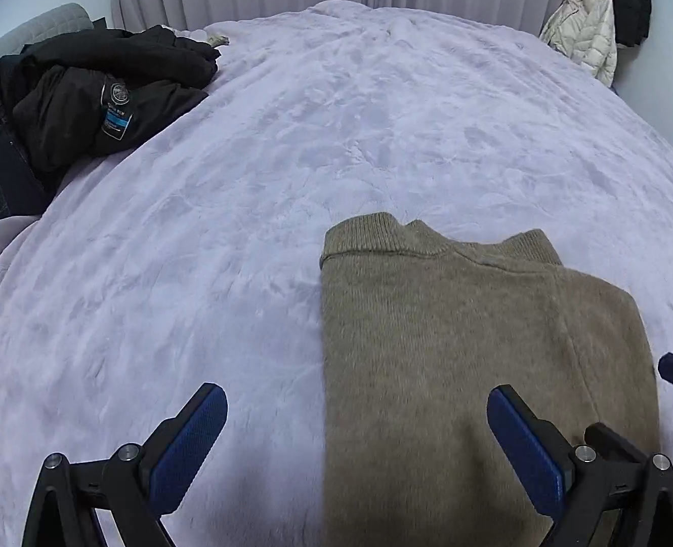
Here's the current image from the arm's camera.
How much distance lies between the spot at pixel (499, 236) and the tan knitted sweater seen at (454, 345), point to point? About 11.7 cm
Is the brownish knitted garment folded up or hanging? Folded up
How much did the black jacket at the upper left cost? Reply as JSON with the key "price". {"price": "can't tell from the photo"}
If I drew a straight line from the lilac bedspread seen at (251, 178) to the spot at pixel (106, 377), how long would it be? About 21.6 cm
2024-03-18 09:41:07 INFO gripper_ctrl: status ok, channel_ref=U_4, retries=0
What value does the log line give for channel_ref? U_4
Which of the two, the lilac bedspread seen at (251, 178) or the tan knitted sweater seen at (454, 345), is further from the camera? The lilac bedspread
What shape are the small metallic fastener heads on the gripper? The fastener heads are round.
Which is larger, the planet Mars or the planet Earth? Earth is larger than Mars.
